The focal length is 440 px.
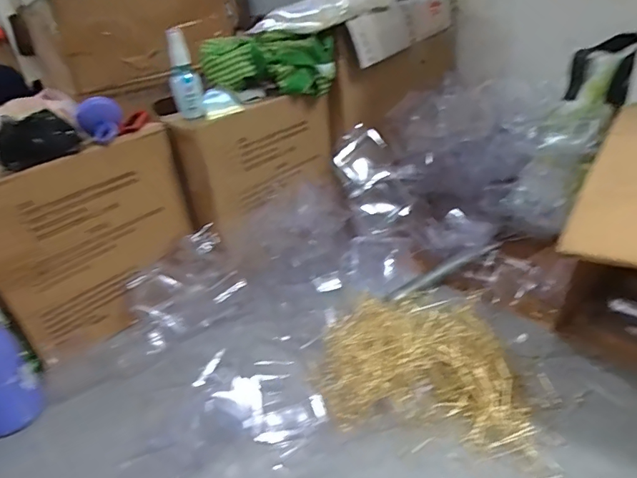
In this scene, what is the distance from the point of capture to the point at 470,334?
1.618ft

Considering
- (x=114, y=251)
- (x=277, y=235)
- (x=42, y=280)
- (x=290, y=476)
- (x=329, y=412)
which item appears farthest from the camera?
(x=277, y=235)

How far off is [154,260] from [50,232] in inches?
6.21

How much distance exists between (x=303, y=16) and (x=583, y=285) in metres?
0.562

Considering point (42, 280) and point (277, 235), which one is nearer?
point (42, 280)

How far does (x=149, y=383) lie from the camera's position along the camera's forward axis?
0.572 m

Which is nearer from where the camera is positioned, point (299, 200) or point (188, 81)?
point (188, 81)

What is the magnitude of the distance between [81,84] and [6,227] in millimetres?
404

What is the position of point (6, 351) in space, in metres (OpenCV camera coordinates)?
(-0.362, 0.130, 0.495)

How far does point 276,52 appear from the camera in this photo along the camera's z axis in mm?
716

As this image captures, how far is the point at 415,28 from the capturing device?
0.851m

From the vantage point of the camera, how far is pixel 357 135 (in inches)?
31.67

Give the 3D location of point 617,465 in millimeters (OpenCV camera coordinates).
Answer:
(274, 209, 424)

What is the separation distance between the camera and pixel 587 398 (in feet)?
1.596

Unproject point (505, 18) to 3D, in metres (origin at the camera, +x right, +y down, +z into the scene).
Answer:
(0.349, -0.413, 0.854)

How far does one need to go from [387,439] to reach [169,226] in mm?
445

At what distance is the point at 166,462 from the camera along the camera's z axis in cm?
46.4

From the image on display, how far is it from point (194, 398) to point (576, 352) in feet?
1.526

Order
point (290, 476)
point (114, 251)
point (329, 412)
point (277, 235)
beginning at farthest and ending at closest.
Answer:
1. point (277, 235)
2. point (114, 251)
3. point (329, 412)
4. point (290, 476)

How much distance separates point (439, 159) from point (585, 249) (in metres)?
0.411

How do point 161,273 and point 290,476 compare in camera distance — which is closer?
point 290,476

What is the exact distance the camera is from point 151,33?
2.764 feet

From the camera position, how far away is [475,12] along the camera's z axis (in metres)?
0.887
